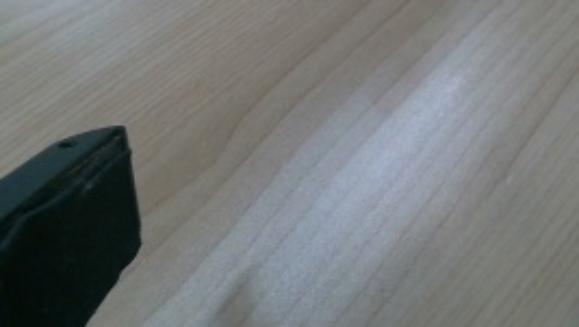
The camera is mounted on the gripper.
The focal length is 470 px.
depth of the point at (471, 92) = 14.6 centimetres
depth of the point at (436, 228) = 12.8 centimetres
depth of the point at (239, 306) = 12.7 centimetres
